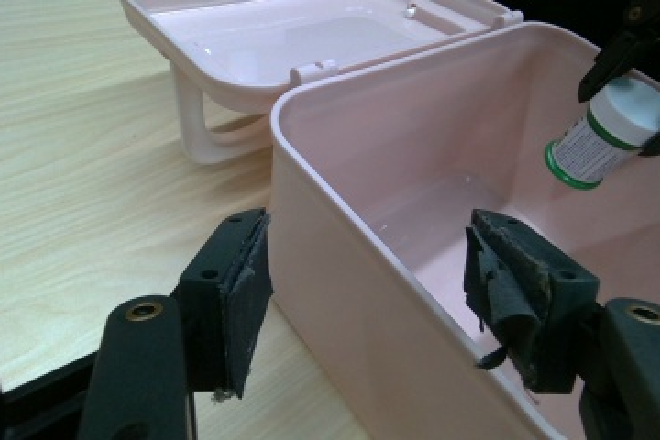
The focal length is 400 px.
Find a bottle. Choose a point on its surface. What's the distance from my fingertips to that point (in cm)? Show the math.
Where the fingertips would meet: at (370, 227), depth ≈ 11.2 cm
Bottle: at (631, 112), depth ≈ 20.6 cm
Forward = object depth - fingertip depth = 20.6 - 11.2 = 9.4 cm
Right of the fingertips ≈ 14.5 cm
Down from the fingertips ≈ -5.8 cm
Straight-line distance = sqrt(forward^2 + right^2 + down^2) = sqrt(9.4^2 + 14.5^2 + (-5.8)^2) = 18.2 cm
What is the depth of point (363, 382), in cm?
17.9
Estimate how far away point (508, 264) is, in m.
0.085
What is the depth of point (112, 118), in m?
0.305
